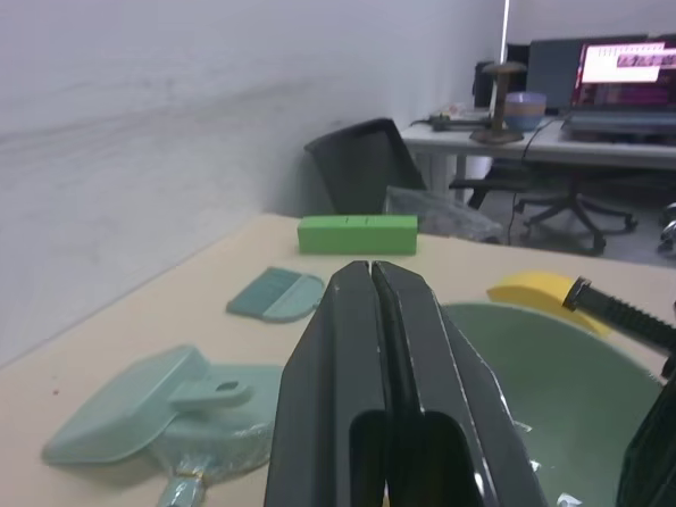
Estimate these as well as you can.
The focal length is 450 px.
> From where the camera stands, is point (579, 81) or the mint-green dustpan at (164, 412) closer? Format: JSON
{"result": "mint-green dustpan at (164, 412)"}
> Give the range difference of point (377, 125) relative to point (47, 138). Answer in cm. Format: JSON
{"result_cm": 60.3}
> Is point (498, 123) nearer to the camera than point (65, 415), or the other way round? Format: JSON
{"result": "point (65, 415)"}
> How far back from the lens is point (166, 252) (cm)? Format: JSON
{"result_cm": 68.9}
